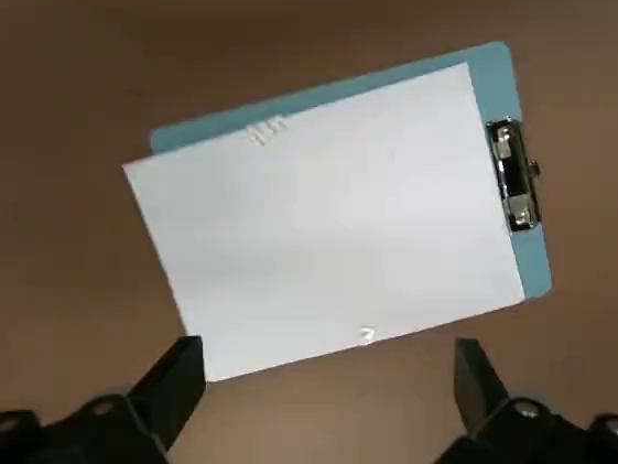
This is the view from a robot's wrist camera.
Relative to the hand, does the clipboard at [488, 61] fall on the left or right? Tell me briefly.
Relative to the end effector, the clipboard at [488, 61] falls on the right.
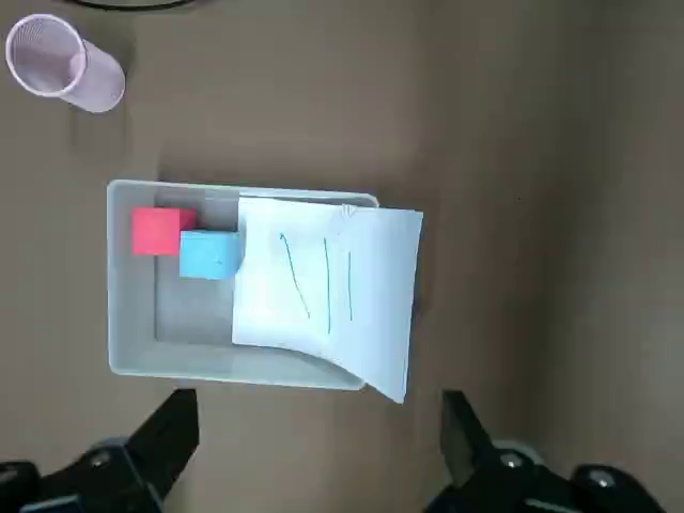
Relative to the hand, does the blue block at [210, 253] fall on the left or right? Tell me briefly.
Relative to the end effector, the blue block at [210, 253] falls on the left.
